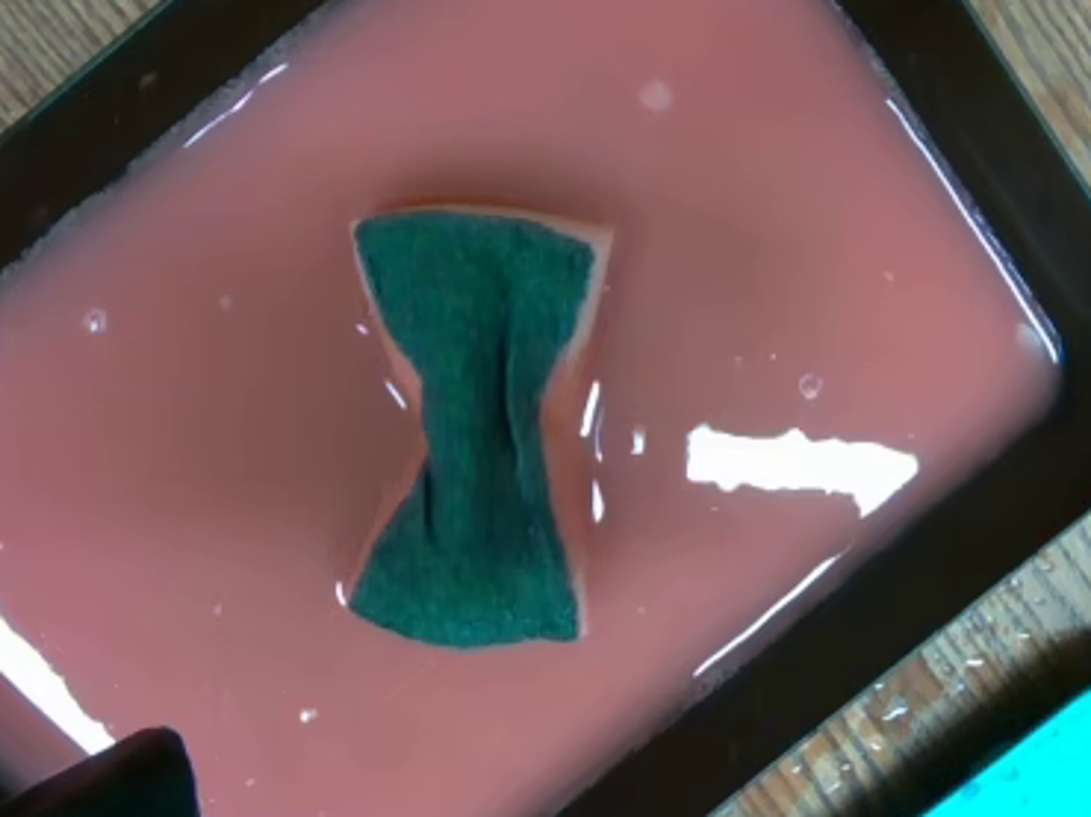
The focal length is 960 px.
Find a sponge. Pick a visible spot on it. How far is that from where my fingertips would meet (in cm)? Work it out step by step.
Where the fingertips would meet: pixel (650, 784), depth ≈ 9.5 cm
Sponge: pixel (485, 278), depth ≈ 18.6 cm
Ahead = object depth - fingertip depth = 18.6 - 9.5 = 9.1 cm
Right of the fingertips ≈ -3.3 cm
Down from the fingertips ≈ -6.6 cm
Total distance = √(ahead² + right² + down²) = √(9.1² + (-3.3)² + (-6.6)²) = 11.7 cm
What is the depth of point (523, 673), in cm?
23.1
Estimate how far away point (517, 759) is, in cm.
23.4
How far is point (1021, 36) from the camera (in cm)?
22.4
